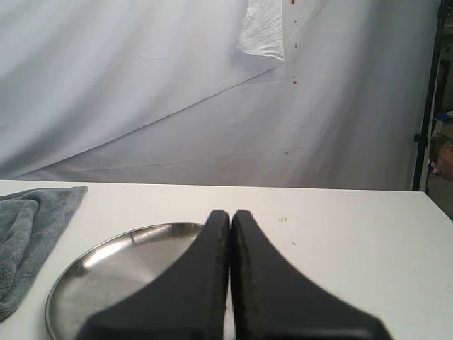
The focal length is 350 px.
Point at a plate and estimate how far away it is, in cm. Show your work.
Position in the image: (106, 275)
Opposite edges: (45, 321), (177, 223)
Size in pixels = √((177 − 45)² + (321 − 223)²) = 164 px
Physical size ≈ 22.1 cm
Distance from the camera = focal length × physical size / size in pixels = 350 × 22.1 / 164 = 47.2 cm
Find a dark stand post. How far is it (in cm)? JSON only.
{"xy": [427, 106], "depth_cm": 118.8}
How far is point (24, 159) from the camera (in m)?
1.280
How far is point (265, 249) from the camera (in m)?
0.088
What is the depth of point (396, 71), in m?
1.177
